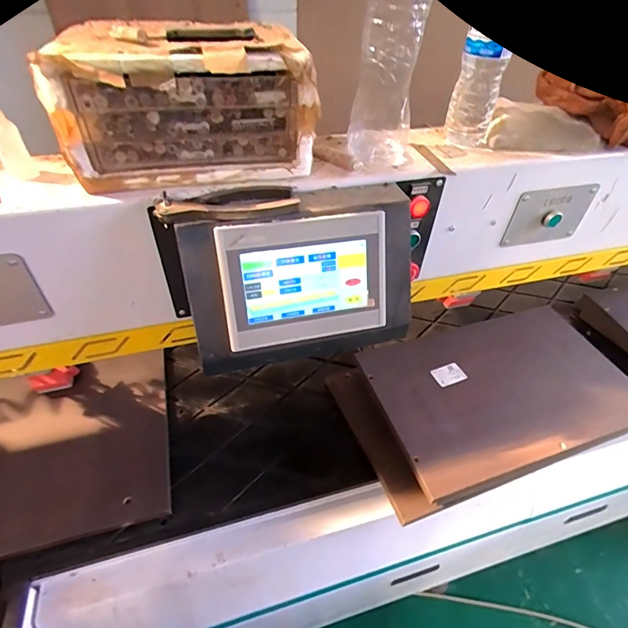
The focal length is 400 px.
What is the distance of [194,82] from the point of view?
1.333 feet

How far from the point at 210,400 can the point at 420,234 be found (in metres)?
0.518

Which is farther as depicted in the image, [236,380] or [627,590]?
[627,590]

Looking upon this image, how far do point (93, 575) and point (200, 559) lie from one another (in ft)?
0.526

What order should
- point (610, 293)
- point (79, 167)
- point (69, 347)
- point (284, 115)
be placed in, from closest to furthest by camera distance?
point (79, 167), point (284, 115), point (69, 347), point (610, 293)

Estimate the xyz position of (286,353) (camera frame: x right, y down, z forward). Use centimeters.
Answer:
(-3.5, 5.0, 51.0)

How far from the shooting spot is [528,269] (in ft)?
2.435

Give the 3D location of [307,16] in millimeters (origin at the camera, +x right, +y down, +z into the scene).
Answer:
(-25, -1106, 1484)

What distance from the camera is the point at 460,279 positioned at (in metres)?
0.708

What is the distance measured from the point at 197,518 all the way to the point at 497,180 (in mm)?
695

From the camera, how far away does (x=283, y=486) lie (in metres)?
0.701

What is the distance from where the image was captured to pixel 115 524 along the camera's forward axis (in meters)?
0.626

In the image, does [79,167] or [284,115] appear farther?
[284,115]

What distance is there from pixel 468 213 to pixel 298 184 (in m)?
0.276

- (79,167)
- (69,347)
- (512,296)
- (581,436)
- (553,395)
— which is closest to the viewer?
(79,167)

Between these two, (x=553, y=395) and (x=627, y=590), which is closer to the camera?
(x=553, y=395)

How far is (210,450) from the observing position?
0.733 metres

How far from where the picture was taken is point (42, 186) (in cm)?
44.2

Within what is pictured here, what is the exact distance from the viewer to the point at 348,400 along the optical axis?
0.786m

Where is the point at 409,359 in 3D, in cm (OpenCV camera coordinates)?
(18.8, 8.9, 78.8)

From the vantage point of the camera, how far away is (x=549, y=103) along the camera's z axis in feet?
2.082

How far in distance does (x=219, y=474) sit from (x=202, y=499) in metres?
0.048

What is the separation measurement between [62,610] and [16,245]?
532 mm
